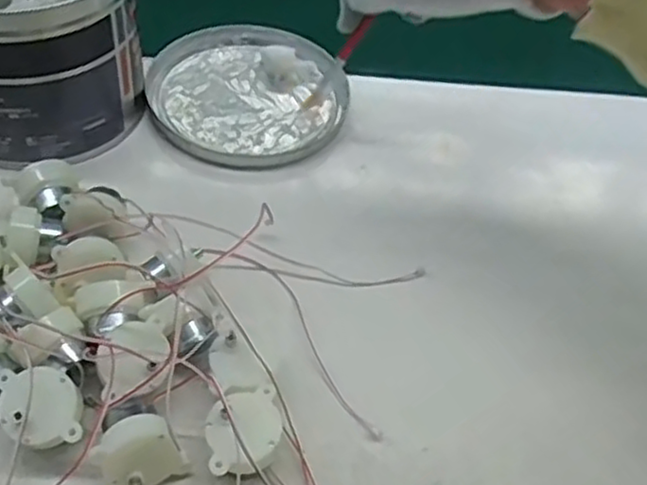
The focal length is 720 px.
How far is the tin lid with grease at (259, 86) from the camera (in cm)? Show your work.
Edges: (145, 96), (349, 96)
Physical size ≈ 13.5 cm
Apparent size = 349 − 145 = 204 px
Depth = focal length × physical size ÷ apparent size = 720 × 13.5 ÷ 204 = 47.6 cm
